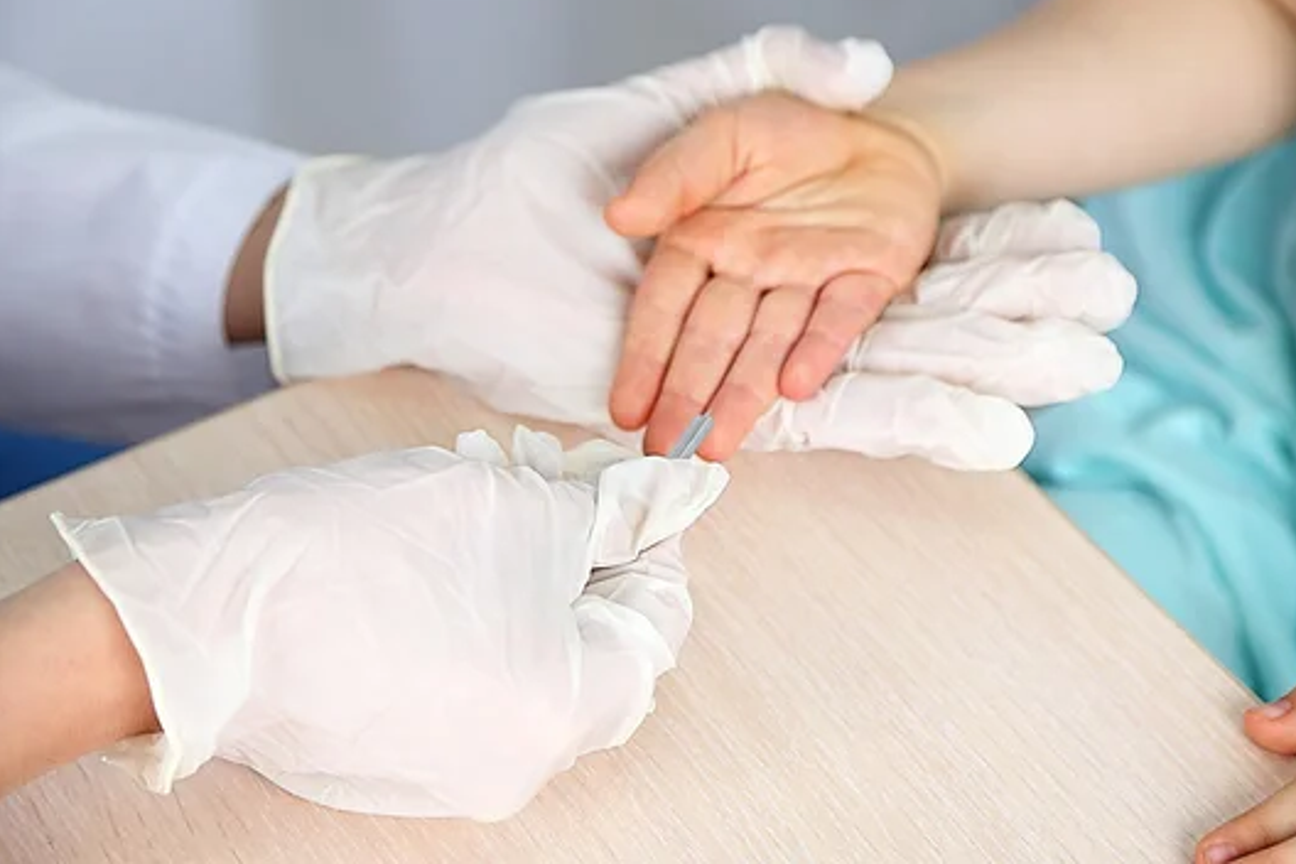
**For point column 1118, row 119 and the white latex glove at column 408, row 622, whose distance to the camera is larger?
(A) the white latex glove at column 408, row 622
(B) point column 1118, row 119**
(B)

**is the camera less than 30 cm away from point column 492, row 501
(A) No
(B) Yes**
(A)

**Point column 752, row 671 — depth?
(A) 75.0 cm
(B) 117.1 cm
(C) 48.0 cm**
(A)

